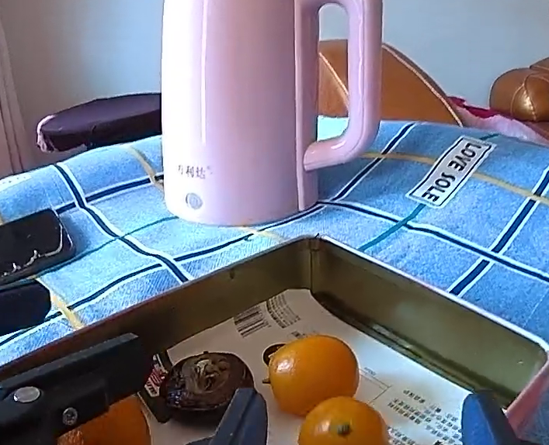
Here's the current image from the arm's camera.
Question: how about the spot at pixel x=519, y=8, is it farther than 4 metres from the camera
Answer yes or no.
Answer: No

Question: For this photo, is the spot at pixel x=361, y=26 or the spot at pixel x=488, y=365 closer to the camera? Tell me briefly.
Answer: That's the spot at pixel x=488, y=365.

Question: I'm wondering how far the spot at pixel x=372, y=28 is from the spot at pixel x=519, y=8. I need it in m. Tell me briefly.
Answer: Roughly 2.44 metres in a straight line.

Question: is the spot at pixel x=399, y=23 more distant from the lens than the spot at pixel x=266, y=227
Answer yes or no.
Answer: Yes

